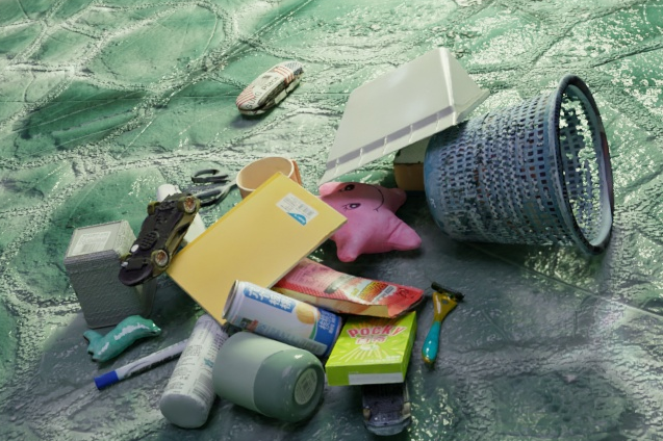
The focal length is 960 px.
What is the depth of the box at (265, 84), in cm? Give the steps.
Opposite edges: (241, 113), (299, 62)
Actual size ≈ 13.9 cm
Size in pixels = √((299 - 241)² + (113 - 62)²) = 77 px
Distance from the camera = focal length · actual size / size in pixels = 960 · 13.9 / 77 = 173.3 cm
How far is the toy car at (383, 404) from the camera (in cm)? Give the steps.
Opposite edges: (386, 382), (386, 436)
Actual size ≈ 6.0 cm
Size in pixels = 436 - 382 = 54 px
Distance from the camera = focal length · actual size / size in pixels = 960 · 6.0 / 54 = 106.7 cm
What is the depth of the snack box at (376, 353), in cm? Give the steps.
Opposite edges: (326, 359), (410, 359)
Actual size ≈ 9.6 cm
Size in pixels = 410 - 326 = 84 px
Distance from the camera = focal length · actual size / size in pixels = 960 · 9.6 / 84 = 109.7 cm
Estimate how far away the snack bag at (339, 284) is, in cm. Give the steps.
Opposite edges: (285, 275), (412, 310)
Actual size ≈ 16.4 cm
Size in pixels = √((412 - 285)² + (310 - 275)²) = 132 px
Distance from the camera = focal length · actual size / size in pixels = 960 · 16.4 / 132 = 119.3 cm
